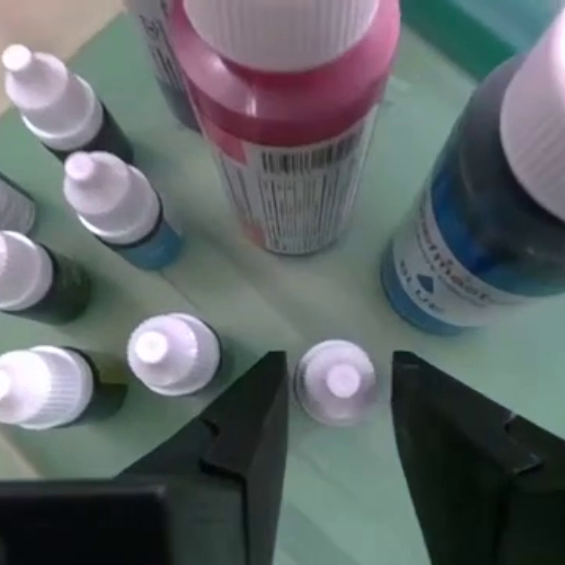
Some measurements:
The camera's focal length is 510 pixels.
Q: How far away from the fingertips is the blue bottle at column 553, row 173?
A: 62 mm
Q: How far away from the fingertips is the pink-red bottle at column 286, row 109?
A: 58 mm
